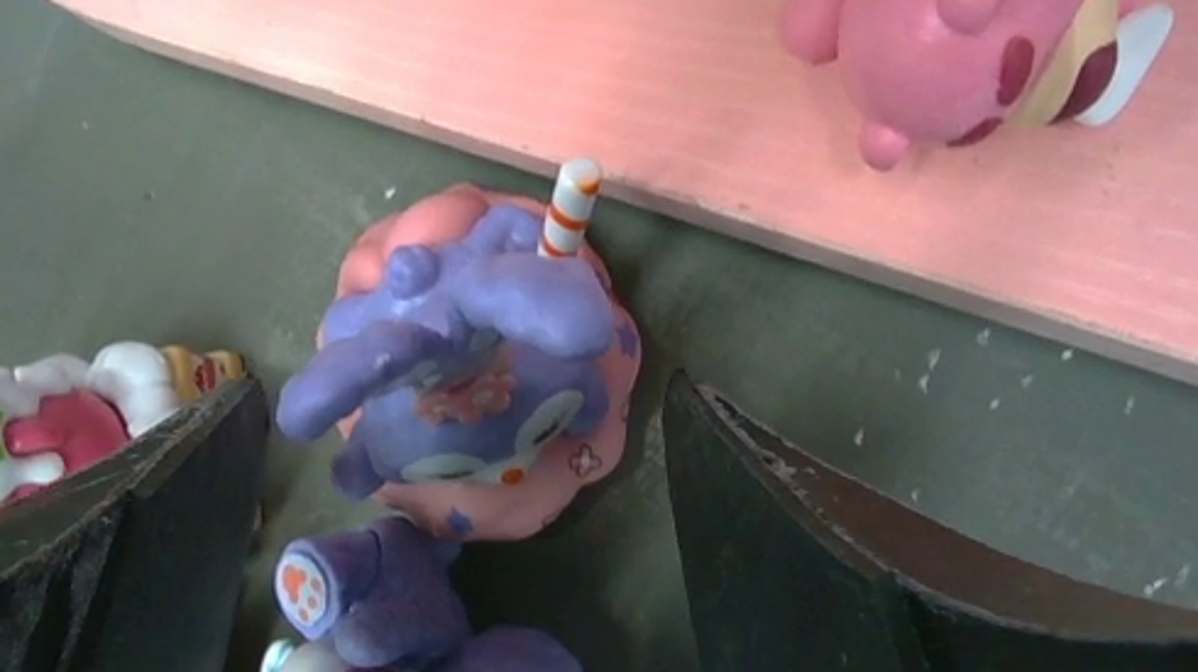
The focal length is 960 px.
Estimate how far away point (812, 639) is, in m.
0.085
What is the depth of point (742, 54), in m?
0.153
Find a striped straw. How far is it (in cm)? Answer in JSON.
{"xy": [578, 182], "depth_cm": 13.6}
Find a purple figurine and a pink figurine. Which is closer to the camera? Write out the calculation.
Purple figurine: pixel (372, 590), depth ≈ 15.4 cm
Pink figurine: pixel (969, 6), depth ≈ 10.8 cm
Comparison: 10.8 < 15.4
Closer to the camera: pink figurine
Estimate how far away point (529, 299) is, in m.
0.100
